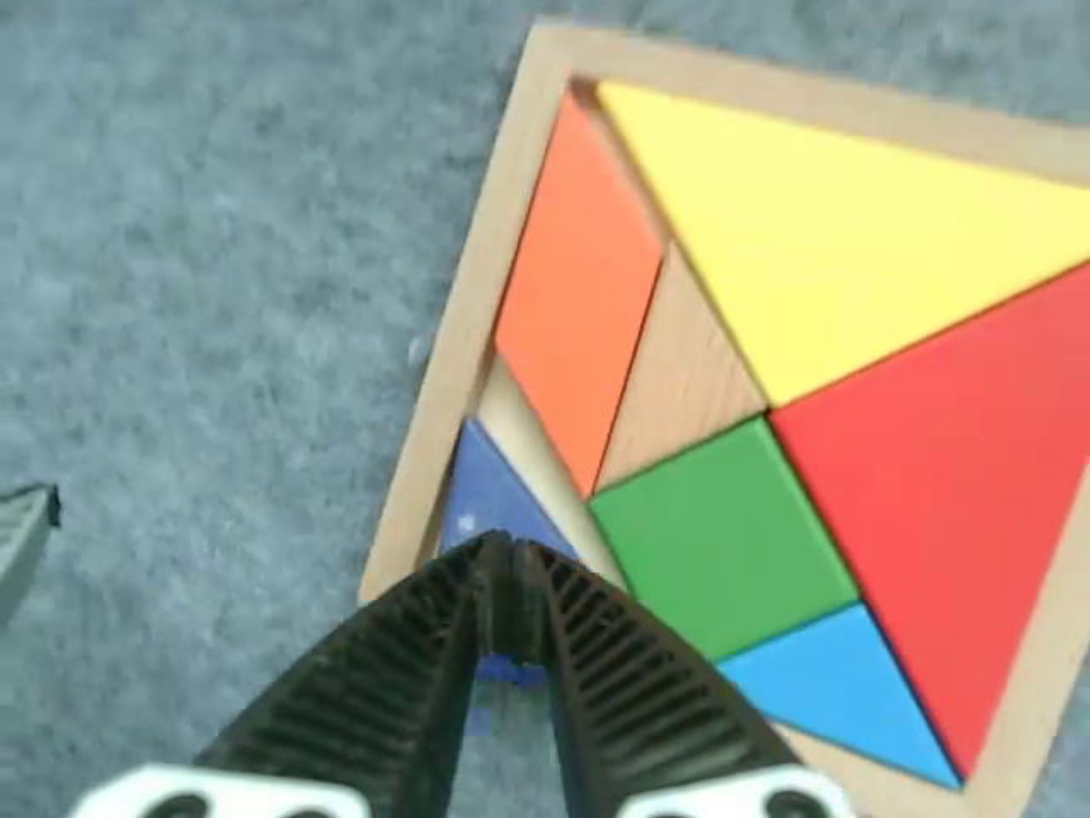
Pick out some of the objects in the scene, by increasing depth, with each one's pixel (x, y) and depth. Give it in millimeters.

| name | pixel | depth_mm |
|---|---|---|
| red triangle block | [946, 471] | 125 |
| yellow triangle block | [825, 256] | 130 |
| wooden puzzle tray | [796, 365] | 130 |
| green square block | [721, 539] | 131 |
| orange parallelogram block | [579, 290] | 140 |

